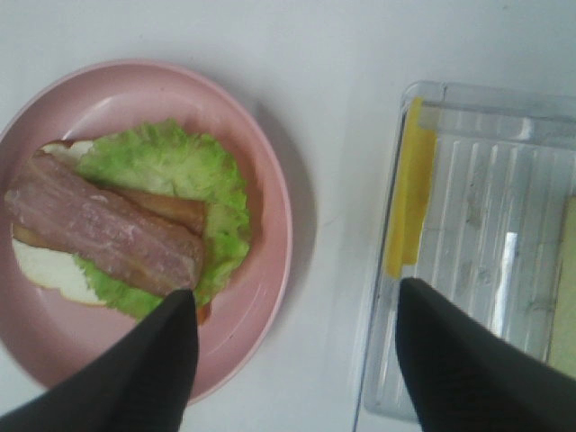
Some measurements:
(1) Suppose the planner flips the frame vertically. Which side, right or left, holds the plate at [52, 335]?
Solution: left
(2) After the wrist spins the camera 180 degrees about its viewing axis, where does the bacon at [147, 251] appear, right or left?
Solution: right
